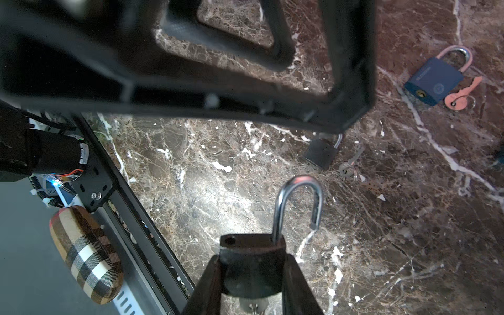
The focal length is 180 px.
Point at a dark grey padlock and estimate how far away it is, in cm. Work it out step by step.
Pixel: (321, 152)
Opposite edges: (313, 140), (336, 153)
Span in the image = √((336 − 313)² + (153 − 140)²) = 26 px
True span ≈ 3.1 cm
Depth = focal length × true span ÷ span in the image = 180 × 3.1 ÷ 26 = 21.5 cm
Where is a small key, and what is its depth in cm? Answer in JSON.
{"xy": [455, 101], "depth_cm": 19.2}
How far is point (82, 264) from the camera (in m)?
0.25
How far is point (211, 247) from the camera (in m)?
0.25
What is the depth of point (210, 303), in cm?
6.2
